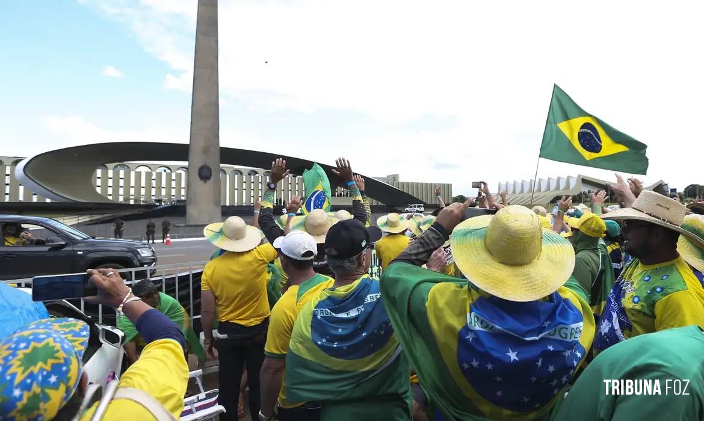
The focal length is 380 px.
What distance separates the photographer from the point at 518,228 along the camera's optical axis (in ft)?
4.53

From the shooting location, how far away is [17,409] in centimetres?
91

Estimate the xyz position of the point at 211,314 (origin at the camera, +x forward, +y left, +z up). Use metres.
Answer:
(3.61, 1.34, -0.99)

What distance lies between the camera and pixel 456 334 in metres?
1.43

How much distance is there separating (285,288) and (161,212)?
1339 inches

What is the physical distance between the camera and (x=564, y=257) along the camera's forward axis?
4.99ft

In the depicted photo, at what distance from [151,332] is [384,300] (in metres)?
1.00

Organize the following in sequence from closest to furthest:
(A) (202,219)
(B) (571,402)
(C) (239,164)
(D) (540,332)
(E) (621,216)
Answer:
(B) (571,402) → (D) (540,332) → (E) (621,216) → (A) (202,219) → (C) (239,164)

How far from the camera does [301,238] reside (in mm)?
2496

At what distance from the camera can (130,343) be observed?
3.34 meters

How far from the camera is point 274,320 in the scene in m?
2.33

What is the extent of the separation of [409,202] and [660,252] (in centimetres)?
5003

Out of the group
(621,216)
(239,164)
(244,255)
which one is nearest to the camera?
(621,216)

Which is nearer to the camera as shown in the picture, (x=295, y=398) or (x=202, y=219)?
(x=295, y=398)

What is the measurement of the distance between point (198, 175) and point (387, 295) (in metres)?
26.8

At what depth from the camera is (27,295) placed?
1.77 m

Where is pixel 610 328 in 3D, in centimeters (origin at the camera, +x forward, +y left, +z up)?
(243, -165, -76)

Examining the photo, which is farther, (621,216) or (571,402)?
(621,216)

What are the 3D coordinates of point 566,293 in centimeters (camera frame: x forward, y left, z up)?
(159, -90, -35)

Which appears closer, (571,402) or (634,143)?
(571,402)

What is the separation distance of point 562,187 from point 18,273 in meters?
73.5

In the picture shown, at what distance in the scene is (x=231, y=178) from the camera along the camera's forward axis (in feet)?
176

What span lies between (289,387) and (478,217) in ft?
4.48
